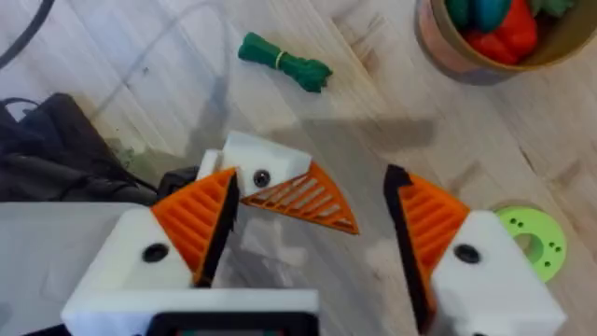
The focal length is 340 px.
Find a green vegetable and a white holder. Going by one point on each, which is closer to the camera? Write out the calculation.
Green vegetable: pixel (284, 63), depth: about 35.0 cm
White holder: pixel (261, 165), depth: about 20.4 cm
Comparison: 20.4 < 35.0
Closer to the camera: white holder
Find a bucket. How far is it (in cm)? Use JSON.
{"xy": [494, 33], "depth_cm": 30.4}
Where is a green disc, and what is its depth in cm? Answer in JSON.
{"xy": [530, 241], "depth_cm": 37.6}
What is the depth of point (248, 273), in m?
0.40
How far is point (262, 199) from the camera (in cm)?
22.1
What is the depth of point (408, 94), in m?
0.37
